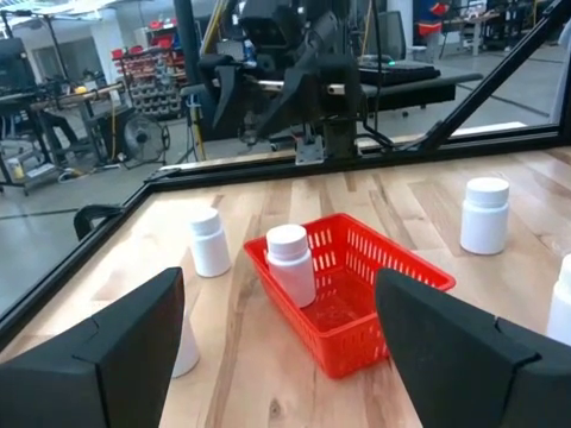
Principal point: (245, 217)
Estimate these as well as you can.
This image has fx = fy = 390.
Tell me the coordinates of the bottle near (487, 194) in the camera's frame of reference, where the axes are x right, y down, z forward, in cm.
(22.7, -2.2, 36.1)
